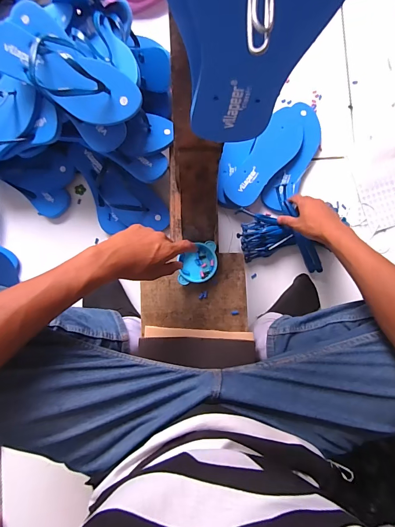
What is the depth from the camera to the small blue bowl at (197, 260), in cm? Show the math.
Opposite edges: (197, 242), (197, 283)
Actual span across the view: about 7.6 cm
Span in the image = 283 - 242 = 41 px
Focal length: about 330 px
Distance = focal length * actual span / span in the image = 330 * 7.6 / 41 = 61.2 cm
